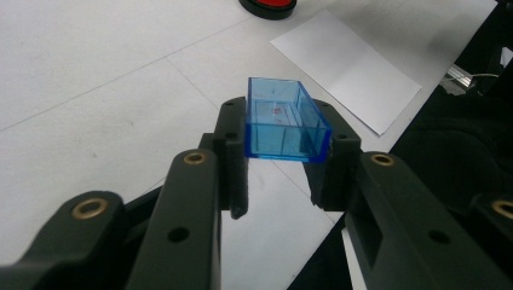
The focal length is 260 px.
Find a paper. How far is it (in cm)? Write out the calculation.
Pixel: (340, 62)
Edge pixels: (298, 28), (401, 112)
Apparent size = sqrt((401 - 298)**2 + (112 - 28)**2) = 133 px
Physical size ~ 14.5 cm
Depth = focal length * physical size / apparent size = 260 * 14.5 / 133 = 28.3 cm
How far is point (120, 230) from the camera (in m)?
0.060
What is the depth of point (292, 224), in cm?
18.5
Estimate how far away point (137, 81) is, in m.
0.212
